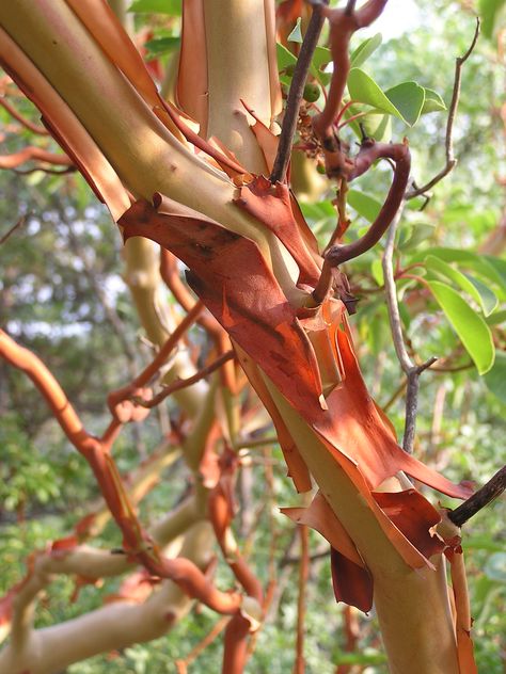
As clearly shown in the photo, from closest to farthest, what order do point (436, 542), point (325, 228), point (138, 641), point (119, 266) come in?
point (436, 542) < point (325, 228) < point (138, 641) < point (119, 266)

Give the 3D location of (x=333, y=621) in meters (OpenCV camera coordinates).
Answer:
(0.26, 0.91, 2.30)

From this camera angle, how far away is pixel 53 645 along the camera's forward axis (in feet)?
2.90

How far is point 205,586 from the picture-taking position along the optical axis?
0.68m

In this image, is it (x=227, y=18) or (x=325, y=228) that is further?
(x=325, y=228)

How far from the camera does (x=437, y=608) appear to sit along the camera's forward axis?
30 cm

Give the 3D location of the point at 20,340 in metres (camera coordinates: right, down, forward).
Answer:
(-1.02, 0.02, 3.14)

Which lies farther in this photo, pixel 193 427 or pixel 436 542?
pixel 193 427

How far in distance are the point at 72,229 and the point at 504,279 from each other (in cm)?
213

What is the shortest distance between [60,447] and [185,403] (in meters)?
2.06

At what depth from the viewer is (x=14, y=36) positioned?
0.27m

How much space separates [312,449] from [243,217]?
98 millimetres

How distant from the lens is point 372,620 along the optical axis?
1.53 meters

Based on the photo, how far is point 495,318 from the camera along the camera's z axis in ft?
1.90

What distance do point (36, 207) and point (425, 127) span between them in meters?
1.53

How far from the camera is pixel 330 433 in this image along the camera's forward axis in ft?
0.92

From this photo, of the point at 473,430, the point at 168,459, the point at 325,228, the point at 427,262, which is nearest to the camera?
the point at 427,262

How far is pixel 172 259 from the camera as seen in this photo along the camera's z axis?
0.79 m

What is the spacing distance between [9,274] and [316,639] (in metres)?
2.20

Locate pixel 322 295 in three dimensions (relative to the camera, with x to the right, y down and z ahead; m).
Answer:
(0.03, -0.02, 0.27)

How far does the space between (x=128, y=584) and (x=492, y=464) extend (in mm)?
817

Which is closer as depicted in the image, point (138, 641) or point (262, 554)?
point (138, 641)

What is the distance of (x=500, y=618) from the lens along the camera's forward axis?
4.06 ft
